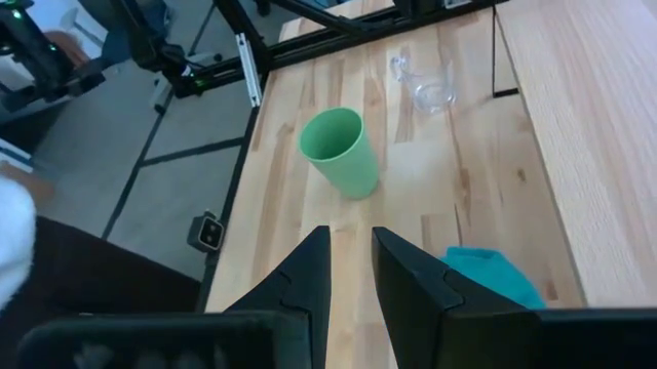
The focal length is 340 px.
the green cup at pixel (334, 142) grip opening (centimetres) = 7.3
